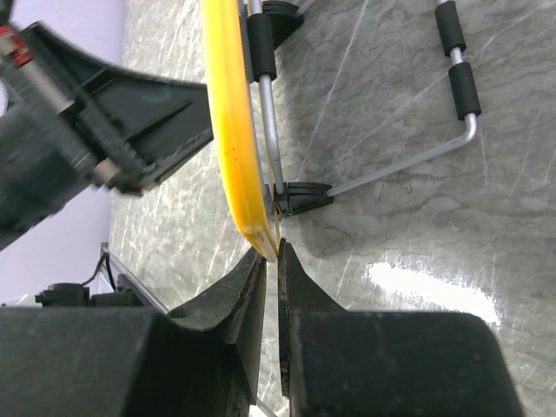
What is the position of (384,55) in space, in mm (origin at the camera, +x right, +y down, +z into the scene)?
(62, -95, 212)

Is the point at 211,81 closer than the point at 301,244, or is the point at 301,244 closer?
the point at 211,81

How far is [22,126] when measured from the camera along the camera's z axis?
176 mm

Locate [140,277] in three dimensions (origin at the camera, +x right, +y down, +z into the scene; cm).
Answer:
(-24.9, 12.2, 58.5)

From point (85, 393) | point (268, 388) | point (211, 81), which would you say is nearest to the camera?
point (85, 393)

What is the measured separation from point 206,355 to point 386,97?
0.199 metres

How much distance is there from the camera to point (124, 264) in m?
0.666

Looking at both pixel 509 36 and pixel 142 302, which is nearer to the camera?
pixel 509 36

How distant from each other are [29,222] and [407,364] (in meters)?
0.226

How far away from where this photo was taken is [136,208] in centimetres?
61.3

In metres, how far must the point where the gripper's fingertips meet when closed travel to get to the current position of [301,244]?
0.118

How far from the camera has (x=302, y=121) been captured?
10.61 inches

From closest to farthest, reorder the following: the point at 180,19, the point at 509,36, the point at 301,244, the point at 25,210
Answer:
the point at 509,36 < the point at 25,210 < the point at 301,244 < the point at 180,19

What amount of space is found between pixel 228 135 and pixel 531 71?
0.483 ft

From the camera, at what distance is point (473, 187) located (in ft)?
0.551

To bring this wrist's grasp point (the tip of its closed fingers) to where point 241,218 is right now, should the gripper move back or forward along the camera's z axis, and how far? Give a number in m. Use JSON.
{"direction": "back", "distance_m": 0.060}

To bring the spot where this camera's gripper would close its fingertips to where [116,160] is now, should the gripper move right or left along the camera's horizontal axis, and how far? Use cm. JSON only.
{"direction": "left", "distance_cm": 8.4}

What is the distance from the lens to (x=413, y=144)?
0.637ft

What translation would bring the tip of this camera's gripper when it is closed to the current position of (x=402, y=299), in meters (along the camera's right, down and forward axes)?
(0.073, 0.035, 0.047)

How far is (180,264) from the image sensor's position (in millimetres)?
450

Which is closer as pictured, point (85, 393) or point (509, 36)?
point (85, 393)

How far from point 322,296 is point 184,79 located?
17.69 inches

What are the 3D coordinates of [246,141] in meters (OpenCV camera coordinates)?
(-0.010, -0.016, 0.085)

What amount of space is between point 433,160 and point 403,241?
0.160ft

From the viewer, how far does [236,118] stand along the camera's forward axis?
0.084 metres

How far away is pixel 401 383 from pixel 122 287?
67.6 cm

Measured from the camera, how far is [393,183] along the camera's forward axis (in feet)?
0.668
